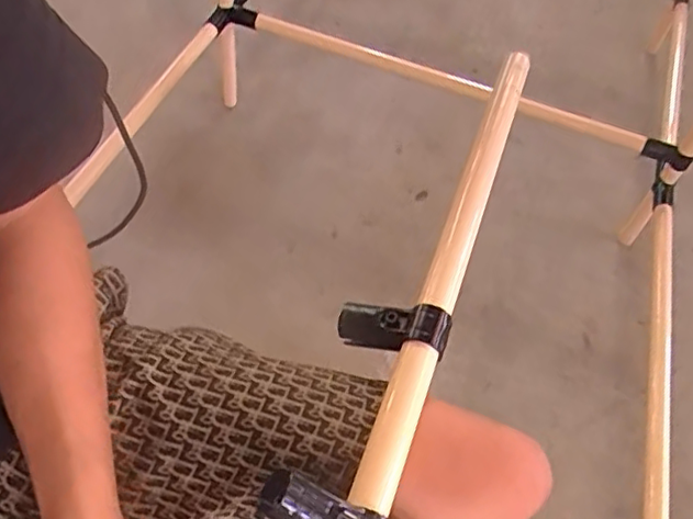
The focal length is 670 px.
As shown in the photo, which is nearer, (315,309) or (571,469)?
(571,469)

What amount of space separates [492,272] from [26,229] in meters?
0.859

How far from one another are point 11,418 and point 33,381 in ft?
0.092

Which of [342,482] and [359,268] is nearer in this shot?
[342,482]

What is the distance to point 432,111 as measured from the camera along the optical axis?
48.43 inches

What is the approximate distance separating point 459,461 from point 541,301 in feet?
2.455

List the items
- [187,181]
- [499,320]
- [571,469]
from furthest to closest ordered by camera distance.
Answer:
[187,181] > [499,320] > [571,469]

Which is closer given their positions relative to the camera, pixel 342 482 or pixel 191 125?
pixel 342 482

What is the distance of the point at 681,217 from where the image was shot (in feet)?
4.053

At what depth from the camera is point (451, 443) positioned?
18.06 inches

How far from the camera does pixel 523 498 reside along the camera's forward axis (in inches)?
18.48

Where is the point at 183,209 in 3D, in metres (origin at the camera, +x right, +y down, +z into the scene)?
(-0.295, -0.092, 1.212)

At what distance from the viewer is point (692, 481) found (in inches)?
38.55

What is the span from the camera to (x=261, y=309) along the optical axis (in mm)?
1117

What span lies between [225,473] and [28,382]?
5.50 inches

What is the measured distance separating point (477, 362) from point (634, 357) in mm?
259

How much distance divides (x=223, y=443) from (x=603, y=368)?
2.675ft

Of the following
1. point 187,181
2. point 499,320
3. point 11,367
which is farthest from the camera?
point 187,181

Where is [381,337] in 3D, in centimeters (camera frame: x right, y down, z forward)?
(2.7, 5.9, 51.0)

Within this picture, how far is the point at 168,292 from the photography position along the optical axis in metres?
1.112

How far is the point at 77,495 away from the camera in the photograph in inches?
14.01

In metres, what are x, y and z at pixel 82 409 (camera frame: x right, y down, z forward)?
(-0.153, 0.087, 0.386)

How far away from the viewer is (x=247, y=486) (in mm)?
445
